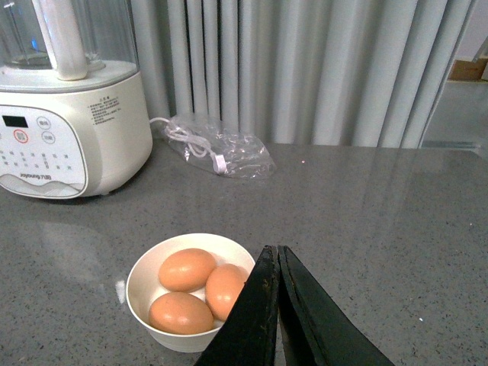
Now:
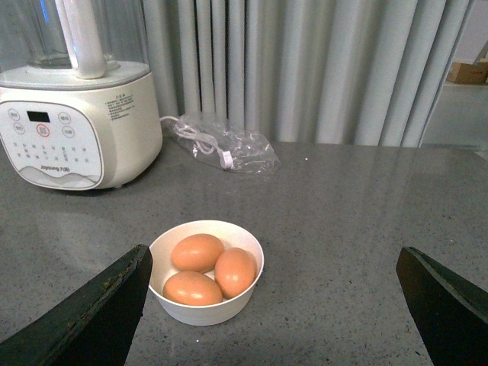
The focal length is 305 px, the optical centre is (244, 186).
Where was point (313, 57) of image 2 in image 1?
[309, 55]
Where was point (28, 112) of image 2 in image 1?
[4, 117]
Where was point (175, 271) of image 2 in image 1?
[163, 291]
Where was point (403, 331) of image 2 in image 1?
[409, 355]
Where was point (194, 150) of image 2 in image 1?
[186, 153]
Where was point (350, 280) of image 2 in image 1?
[351, 297]
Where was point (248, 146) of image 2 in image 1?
[243, 150]
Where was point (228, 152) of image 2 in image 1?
[221, 156]
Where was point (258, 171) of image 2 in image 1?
[253, 175]
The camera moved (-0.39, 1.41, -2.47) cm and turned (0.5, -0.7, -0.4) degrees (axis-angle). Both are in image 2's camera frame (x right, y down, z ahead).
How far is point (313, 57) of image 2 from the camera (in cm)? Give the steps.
Same point in image 1: (309, 55)
Lens distortion: small
Without the rotation = (309, 55) rotated by (-0.5, 0.7, 0.4) degrees = (314, 58)
Disparity in x = 314 − 313 = 1 px, too small to triangulate
Depth ≈ 62.7 cm
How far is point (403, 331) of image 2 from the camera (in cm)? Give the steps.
Same point in image 1: (409, 355)
Lens distortion: small
Without the rotation = (409, 355) rotated by (-0.5, 0.7, 0.4) degrees = (413, 361)
Disparity in y = 361 − 331 = 30 px
Pixels from centre = 361 − 186 = 175 px
Depth = (focal length × move down − pixels from centre × move ahead) / disparity = (305 × 1.41 − 175 × (-2.47)) / 30 = (430.05 − (-432.25)) / 30 = 862.3 / 30 = 28.7 cm
